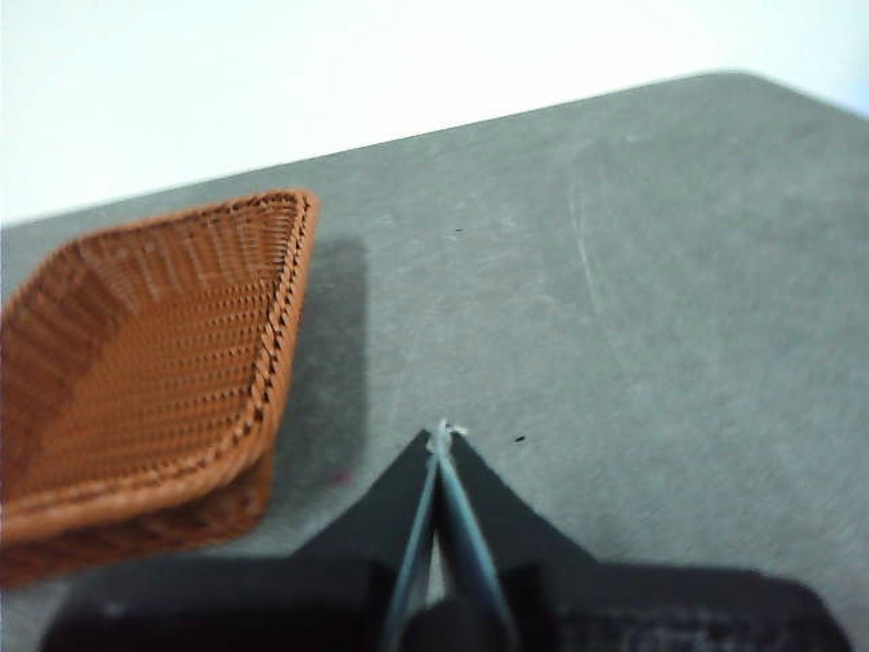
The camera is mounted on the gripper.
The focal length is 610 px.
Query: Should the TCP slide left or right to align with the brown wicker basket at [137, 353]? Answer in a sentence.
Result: Pretty sure it's left.
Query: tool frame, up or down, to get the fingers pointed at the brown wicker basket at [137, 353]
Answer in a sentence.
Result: In the gripper frame, pointing straight at the brown wicker basket at [137, 353] requires the gripper to move down.
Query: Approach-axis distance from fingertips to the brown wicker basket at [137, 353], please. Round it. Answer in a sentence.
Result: The brown wicker basket at [137, 353] is 25 cm ahead.
